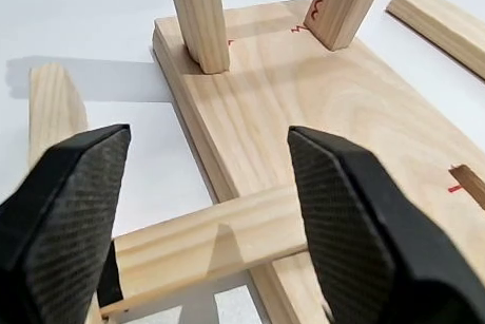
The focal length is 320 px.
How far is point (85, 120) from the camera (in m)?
0.196
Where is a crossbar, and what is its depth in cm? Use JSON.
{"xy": [212, 246], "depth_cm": 12.8}
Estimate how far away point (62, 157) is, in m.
0.071
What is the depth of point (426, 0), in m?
0.300
